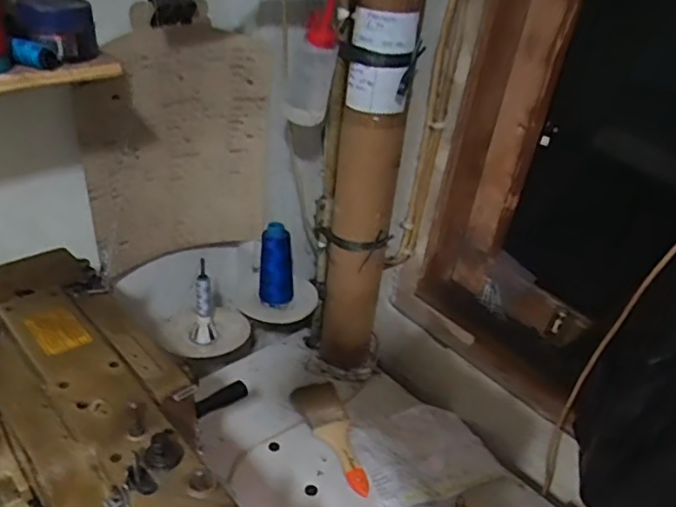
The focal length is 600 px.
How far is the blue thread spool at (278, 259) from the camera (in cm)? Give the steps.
Edge pixels: (276, 221), (275, 308)
Real size ~ 12.5 cm
Size in the image = sqrt((276 - 275)**2 + (308 - 221)**2) = 87 px
Depth = focal length * real size / size in the image = 600 * 12.5 / 87 = 86.2 cm
